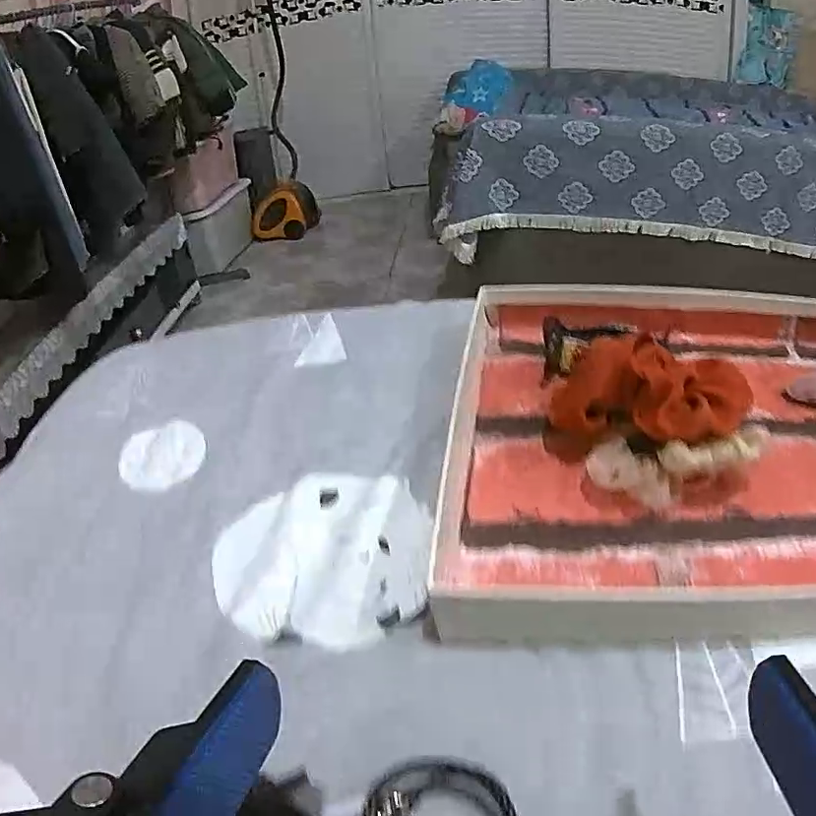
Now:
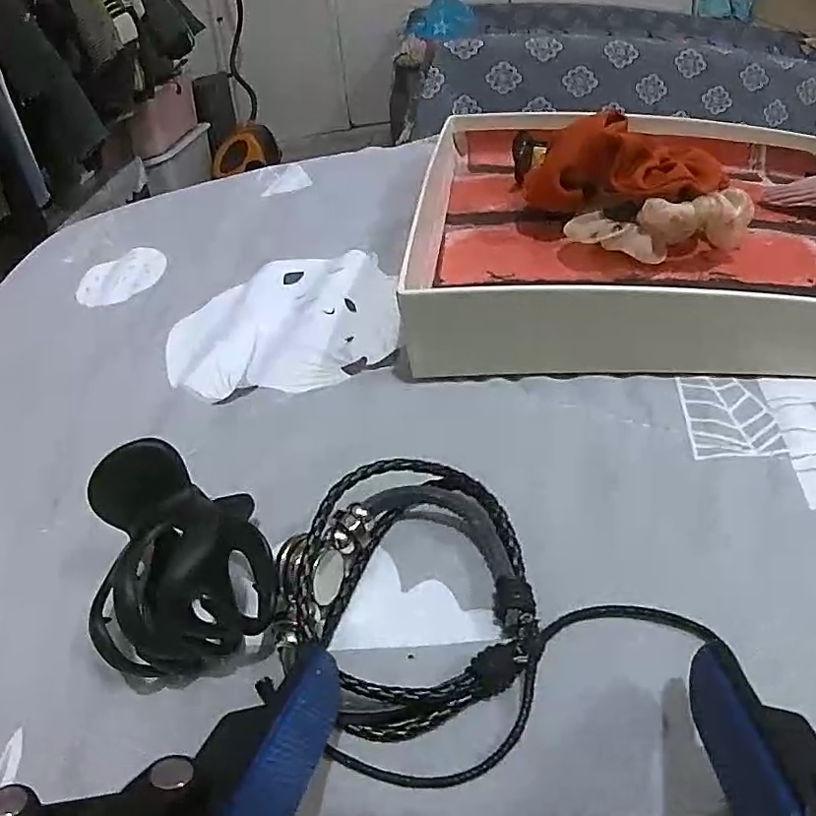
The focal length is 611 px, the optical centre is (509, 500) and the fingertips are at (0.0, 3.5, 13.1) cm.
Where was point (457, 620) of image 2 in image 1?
out of view
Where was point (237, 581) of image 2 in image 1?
out of view
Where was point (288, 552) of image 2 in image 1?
out of view
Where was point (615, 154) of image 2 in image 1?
[640, 390]
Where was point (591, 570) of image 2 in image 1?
out of view
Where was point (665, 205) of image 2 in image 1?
[686, 452]
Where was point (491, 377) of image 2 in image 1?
[514, 645]
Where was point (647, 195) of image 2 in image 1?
[668, 437]
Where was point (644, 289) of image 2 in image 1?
[655, 572]
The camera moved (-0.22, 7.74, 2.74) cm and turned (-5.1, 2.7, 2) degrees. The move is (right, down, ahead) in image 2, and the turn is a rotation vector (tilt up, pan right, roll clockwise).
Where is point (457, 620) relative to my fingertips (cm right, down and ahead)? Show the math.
In image 1: out of view, so can't triangulate
Depth by eye: about 14.5 cm
Right of the camera = (x - centre x) * depth / focal length = (457 - 509) * 14.5 / 611 = -1.2 cm
Down from the camera = (y - centre y) * depth / focal length = (620 - 500) * 14.5 / 611 = 2.8 cm
From the fingertips = (right, down, depth) - fingertips = (-1.2, 2.8, 14.5) - (0.0, 3.5, 13.1) = (-1.2, -0.7, 1.4) cm
Between the fingers? no
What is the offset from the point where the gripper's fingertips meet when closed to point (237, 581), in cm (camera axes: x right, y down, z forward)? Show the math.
In image 1: out of view, so can't triangulate
Depth by eye: about 13.9 cm
Right of the camera: about -6.7 cm
Down from the camera: about 2.0 cm
From the fingertips = (right, down, depth) - fingertips = (-6.7, 2.0, 13.9) - (0.0, 3.5, 13.1) = (-6.7, -1.5, 0.8) cm
Between the fingers? no
